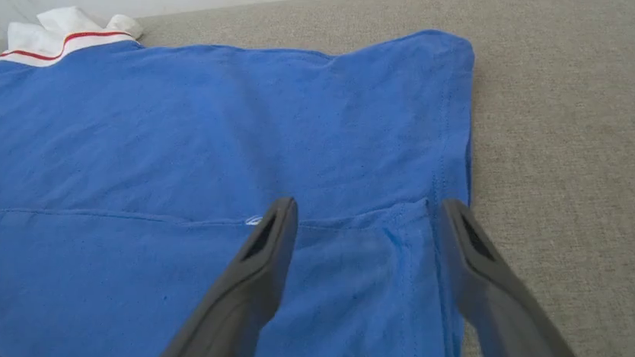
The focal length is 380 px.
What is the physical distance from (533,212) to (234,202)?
16.6 cm

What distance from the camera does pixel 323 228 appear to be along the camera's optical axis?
0.666ft

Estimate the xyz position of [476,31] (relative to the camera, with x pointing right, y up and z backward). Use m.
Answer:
(0.132, 0.123, -0.293)

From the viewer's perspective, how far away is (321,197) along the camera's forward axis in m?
0.21

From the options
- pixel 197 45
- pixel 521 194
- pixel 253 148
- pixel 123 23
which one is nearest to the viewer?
pixel 521 194

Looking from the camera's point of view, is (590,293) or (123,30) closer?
(590,293)

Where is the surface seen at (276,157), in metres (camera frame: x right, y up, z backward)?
(-0.025, 0.013, -0.239)

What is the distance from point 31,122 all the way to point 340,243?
0.27 metres

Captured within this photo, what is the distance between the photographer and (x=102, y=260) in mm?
223

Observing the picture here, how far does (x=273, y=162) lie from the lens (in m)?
0.24

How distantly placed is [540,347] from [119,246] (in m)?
0.22

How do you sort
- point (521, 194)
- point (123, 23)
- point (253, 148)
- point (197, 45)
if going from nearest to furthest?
point (521, 194) → point (253, 148) → point (197, 45) → point (123, 23)

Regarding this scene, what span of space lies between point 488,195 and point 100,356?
0.21 m

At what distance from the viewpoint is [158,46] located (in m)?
0.37

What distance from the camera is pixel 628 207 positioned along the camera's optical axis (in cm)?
17.8

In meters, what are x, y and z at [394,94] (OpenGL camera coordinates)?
(0.053, 0.058, -0.251)

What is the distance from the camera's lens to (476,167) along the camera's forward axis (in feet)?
0.69

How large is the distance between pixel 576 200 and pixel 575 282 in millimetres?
47

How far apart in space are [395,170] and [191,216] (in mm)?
120

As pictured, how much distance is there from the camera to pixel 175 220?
226mm

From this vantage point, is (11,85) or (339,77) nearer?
(339,77)

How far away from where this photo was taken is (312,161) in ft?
0.76

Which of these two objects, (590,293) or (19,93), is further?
(19,93)
